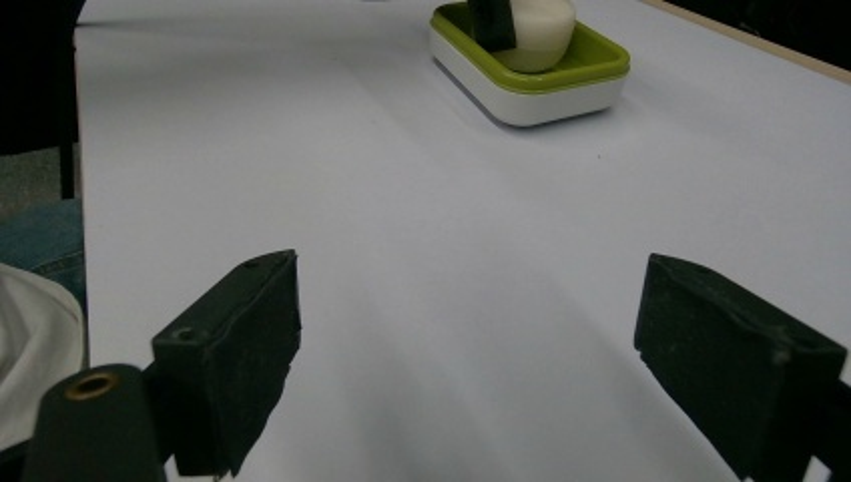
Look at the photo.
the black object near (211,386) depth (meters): 0.081
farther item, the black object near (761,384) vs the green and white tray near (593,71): green and white tray
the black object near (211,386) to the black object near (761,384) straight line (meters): 0.105
